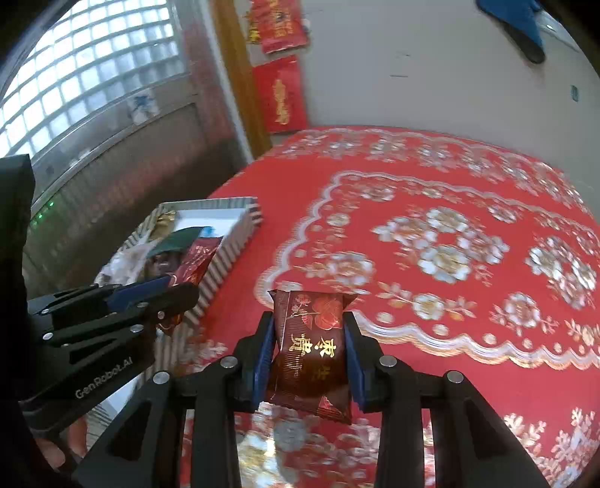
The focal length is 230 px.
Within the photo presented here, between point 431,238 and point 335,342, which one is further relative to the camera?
point 431,238

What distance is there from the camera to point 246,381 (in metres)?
0.07

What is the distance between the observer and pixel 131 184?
41.8 centimetres

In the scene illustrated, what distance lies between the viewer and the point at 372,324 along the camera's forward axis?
18.4cm

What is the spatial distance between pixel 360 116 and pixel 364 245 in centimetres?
51.6

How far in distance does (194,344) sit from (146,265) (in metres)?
0.12

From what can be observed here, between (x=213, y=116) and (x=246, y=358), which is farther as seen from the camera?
(x=213, y=116)

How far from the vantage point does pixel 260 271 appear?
0.823ft

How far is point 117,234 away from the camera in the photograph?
1.358 feet

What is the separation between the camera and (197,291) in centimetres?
15.4

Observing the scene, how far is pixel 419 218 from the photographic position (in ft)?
0.86

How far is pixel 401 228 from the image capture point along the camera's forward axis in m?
0.26

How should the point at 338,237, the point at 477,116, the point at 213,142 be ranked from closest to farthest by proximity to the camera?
the point at 338,237 < the point at 477,116 < the point at 213,142

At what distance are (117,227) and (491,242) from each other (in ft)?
2.31

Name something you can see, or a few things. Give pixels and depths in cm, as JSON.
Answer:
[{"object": "brown packet", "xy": [311, 357], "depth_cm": 9.6}]

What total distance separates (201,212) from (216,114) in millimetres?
454

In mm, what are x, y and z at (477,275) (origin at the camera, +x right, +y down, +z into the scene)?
(177, 18, 191)

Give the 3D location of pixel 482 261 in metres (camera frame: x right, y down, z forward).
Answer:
(0.194, 0.004, 0.200)
